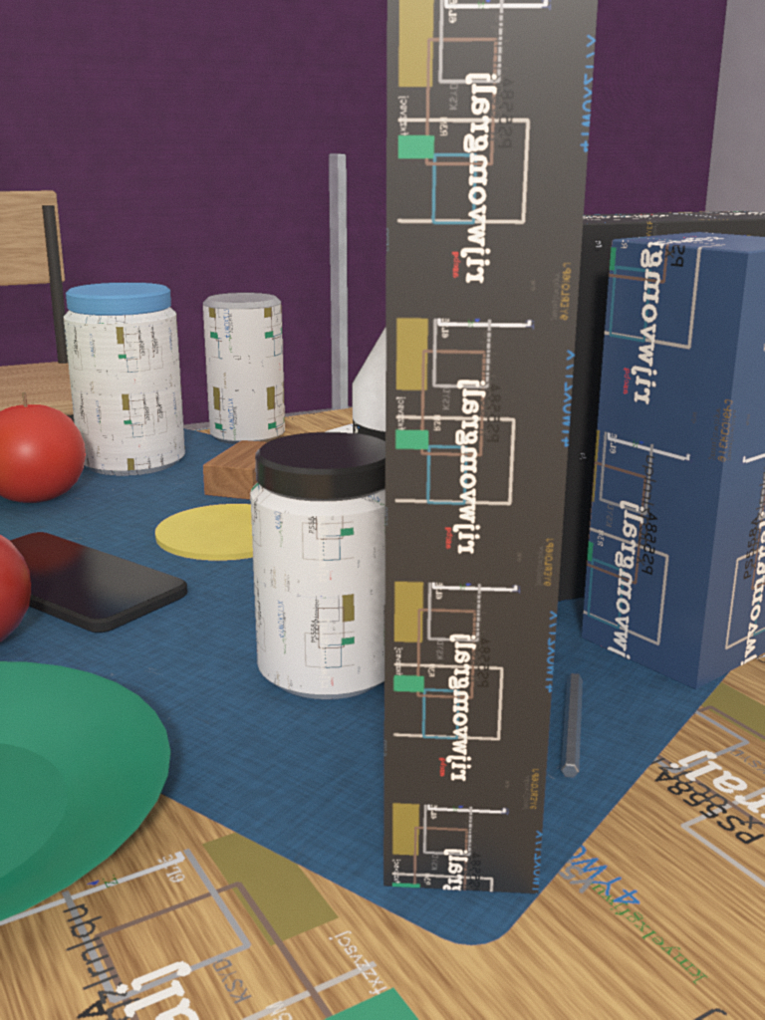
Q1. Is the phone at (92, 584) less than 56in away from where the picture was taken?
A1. yes

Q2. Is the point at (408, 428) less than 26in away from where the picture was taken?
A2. yes

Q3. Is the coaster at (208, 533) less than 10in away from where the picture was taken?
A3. no

